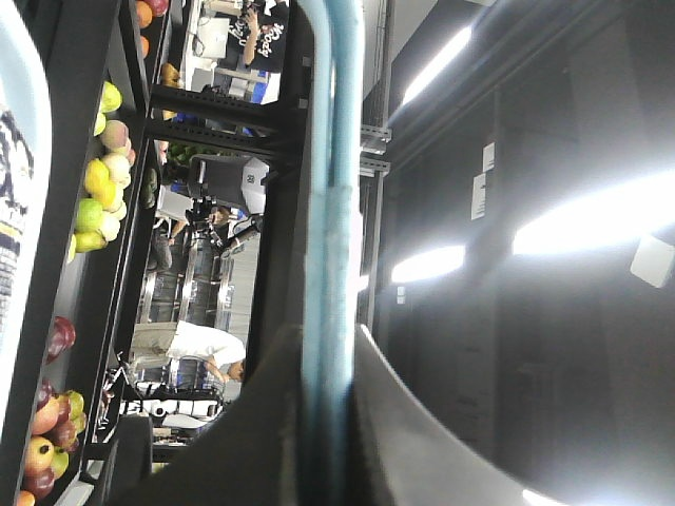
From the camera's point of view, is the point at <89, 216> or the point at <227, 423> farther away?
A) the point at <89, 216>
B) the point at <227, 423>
A
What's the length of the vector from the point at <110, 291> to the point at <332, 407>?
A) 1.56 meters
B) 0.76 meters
A
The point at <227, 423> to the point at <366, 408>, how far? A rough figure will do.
0.02 meters
